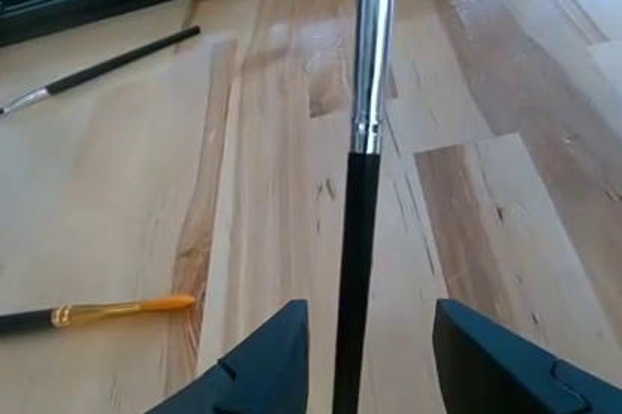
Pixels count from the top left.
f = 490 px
tcp to the dark-handled paintbrush @ (69, 82) along the approach axis, how far
Roughly is fine. Reply in plain English.
Answer:
9 inches ahead.
Give the two-axis move, ignoring depth, that centers the gripper on the thin paintbrush @ (69, 316). Roughly is fine. Reply in plain English.
Answer:
Correction is 4 inches left and 2 inches down.
With depth held fixed, what translation aligns the gripper with the dark-handled paintbrush @ (69, 82)? Roughly is fine. Reply in plain English.
Answer:
Adjust 7 inches left and 1 inch up.
How far is the thin paintbrush @ (69, 316) from where the picture was taken? Roughly is fine. Reply in plain English.
Answer:
It's roughly 7 inches from the lens.
